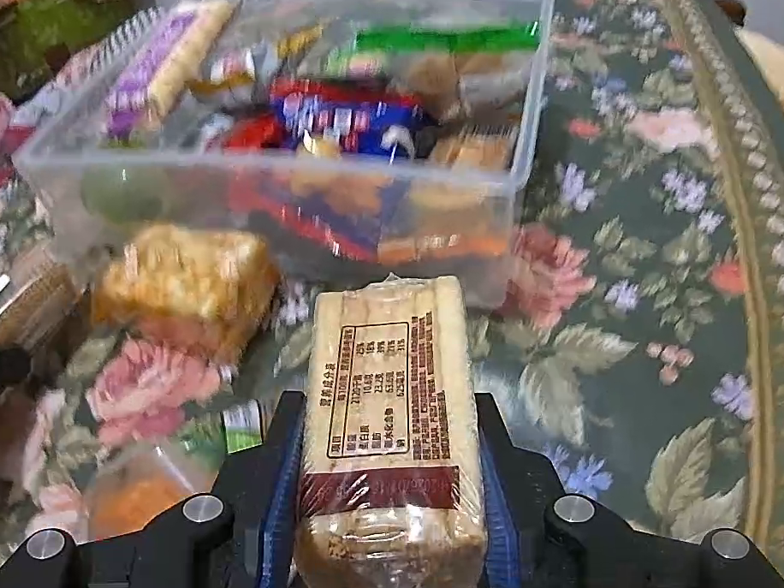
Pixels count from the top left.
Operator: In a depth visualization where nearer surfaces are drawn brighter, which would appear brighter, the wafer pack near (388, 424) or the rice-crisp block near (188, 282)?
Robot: The wafer pack.
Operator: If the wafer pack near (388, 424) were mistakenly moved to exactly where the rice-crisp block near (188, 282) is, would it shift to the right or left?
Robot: Left.
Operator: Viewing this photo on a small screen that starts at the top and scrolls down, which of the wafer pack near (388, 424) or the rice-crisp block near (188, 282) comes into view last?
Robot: The wafer pack.
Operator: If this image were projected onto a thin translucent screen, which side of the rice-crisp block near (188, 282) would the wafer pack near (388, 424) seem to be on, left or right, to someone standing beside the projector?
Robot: Right.
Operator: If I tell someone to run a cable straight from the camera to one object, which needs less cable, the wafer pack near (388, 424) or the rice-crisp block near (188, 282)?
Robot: The wafer pack.
